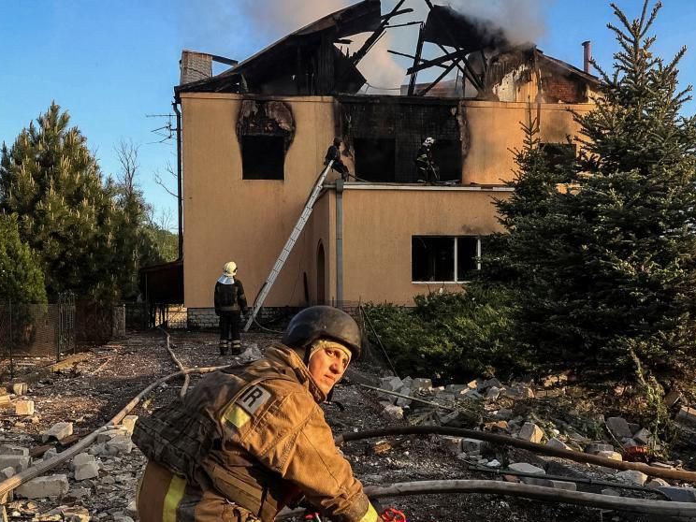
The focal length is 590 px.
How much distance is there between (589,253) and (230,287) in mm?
6606

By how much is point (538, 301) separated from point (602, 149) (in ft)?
7.08

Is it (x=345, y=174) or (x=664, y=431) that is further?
(x=345, y=174)

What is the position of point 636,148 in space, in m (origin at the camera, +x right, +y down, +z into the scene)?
(3.59, -1.40, 7.37)

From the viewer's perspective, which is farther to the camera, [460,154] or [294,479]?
[460,154]

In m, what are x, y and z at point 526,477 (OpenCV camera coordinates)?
(1.36, 1.66, 4.52)

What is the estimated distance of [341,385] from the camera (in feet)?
29.7

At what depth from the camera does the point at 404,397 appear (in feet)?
23.0

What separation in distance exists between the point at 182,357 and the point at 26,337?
9.39 ft

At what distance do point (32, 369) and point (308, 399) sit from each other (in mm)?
9524

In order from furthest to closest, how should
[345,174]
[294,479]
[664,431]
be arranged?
[345,174]
[664,431]
[294,479]

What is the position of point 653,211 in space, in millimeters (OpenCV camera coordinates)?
(3551, -572, 6900)

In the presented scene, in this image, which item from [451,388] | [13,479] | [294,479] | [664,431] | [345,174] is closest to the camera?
[294,479]

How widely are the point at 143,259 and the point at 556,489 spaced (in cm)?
2446

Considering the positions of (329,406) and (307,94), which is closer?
(329,406)

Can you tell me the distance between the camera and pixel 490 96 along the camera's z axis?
20394mm

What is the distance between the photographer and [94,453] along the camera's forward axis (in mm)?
5329

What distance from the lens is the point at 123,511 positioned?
408 centimetres

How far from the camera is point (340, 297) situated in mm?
15405

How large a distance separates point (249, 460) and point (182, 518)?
0.93 feet

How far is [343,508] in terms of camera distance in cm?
192

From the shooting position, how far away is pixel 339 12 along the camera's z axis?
19092 millimetres

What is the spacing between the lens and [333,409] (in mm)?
7361
